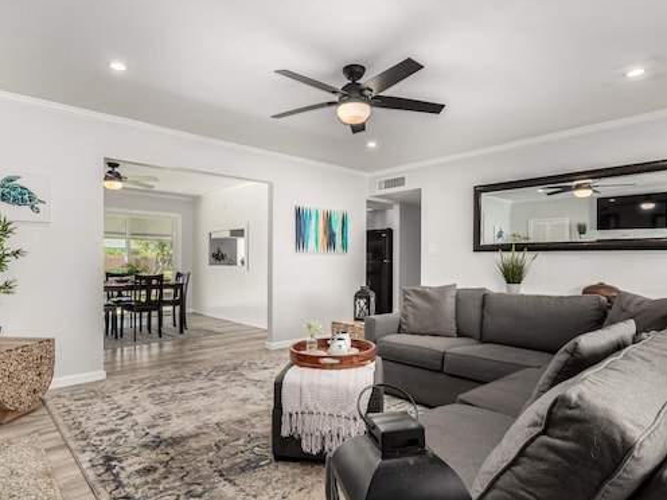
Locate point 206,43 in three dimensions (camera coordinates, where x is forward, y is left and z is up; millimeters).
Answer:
(2686, 832, 1344)

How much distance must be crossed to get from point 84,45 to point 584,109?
418 cm

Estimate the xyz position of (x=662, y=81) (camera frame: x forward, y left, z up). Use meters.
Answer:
(3.35, -2.58, 1.33)

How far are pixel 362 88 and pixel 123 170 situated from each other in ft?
17.0

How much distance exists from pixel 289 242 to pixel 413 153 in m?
2.03

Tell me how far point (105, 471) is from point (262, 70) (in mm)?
2786

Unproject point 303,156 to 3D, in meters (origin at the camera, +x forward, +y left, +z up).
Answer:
(5.63, 0.42, 1.27)

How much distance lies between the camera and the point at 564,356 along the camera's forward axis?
1.41 metres

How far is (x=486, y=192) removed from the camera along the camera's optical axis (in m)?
5.21

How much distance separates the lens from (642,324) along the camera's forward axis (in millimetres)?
2841

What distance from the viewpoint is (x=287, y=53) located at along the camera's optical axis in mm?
2797

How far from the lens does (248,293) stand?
7445 mm

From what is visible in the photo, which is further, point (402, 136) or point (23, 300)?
point (402, 136)

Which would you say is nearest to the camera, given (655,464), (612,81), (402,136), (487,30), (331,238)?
(655,464)

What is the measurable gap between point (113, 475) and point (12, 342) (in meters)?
1.56

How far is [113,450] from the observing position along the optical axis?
2445 mm

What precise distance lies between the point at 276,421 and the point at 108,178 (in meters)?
5.21

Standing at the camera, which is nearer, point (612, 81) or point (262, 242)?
point (612, 81)

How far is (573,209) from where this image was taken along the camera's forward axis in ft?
14.9

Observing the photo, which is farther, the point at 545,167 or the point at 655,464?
the point at 545,167

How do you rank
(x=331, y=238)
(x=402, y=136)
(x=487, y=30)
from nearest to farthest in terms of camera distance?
(x=487, y=30), (x=402, y=136), (x=331, y=238)

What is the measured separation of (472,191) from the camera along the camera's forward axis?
17.7ft

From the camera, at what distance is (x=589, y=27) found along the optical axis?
2559 millimetres
